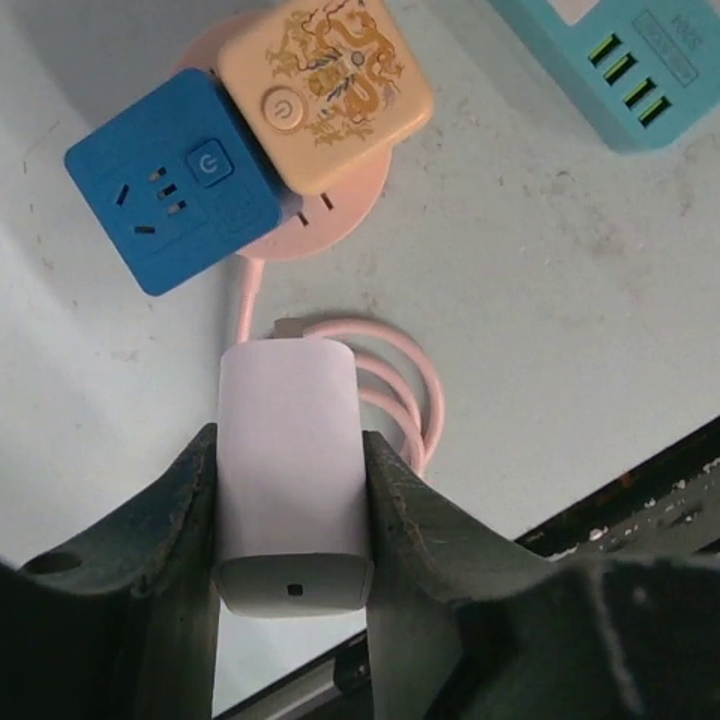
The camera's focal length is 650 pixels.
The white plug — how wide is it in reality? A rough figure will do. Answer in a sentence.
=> I'd estimate 26 mm.
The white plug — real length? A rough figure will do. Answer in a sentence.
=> It measures roughly 53 mm.
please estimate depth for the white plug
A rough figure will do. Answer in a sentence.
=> It's roughly 107 mm from the lens.
